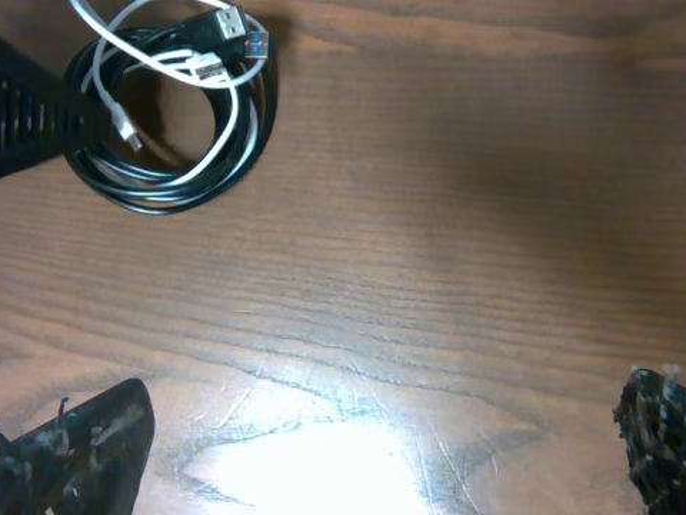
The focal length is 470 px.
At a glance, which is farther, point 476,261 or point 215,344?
point 215,344

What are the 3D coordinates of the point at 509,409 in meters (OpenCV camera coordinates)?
(0.079, 0.072, 0.213)

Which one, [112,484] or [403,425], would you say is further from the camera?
[403,425]

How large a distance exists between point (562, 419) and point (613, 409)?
24mm

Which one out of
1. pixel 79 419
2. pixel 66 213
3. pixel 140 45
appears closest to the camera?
pixel 79 419

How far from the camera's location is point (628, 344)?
205 millimetres

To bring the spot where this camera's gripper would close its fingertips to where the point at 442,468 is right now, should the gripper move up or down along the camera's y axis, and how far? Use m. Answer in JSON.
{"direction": "down", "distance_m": 0.066}

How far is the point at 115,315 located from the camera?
0.256m

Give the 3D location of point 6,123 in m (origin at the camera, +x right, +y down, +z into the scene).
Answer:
(-0.127, -0.051, 0.184)

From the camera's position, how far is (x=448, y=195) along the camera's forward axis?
225 millimetres

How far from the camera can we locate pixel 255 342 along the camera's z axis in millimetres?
240

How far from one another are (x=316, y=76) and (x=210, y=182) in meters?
0.077

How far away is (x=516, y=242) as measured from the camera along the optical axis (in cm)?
21.7

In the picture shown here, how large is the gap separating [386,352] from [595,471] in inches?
4.34

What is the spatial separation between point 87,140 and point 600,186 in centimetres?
23.9

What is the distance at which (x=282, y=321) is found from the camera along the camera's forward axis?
23.8 cm

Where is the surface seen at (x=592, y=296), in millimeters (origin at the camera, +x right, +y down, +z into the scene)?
(117, 19, 209)

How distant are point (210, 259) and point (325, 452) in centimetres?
11.4

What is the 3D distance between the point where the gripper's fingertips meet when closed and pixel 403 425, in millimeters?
138

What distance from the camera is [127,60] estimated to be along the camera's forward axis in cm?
23.7

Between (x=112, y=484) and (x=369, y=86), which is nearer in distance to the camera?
(x=112, y=484)

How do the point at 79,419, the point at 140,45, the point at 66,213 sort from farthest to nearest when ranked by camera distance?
the point at 66,213 → the point at 140,45 → the point at 79,419

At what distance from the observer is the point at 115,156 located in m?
0.234

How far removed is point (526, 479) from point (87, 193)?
10.61 inches

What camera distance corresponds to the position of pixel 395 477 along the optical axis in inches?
8.75

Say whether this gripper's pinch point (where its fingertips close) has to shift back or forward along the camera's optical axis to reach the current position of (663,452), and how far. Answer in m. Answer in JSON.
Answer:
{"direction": "back", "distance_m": 0.017}

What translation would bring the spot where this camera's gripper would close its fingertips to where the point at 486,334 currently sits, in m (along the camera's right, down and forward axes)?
(0.062, 0.002, 0.123)
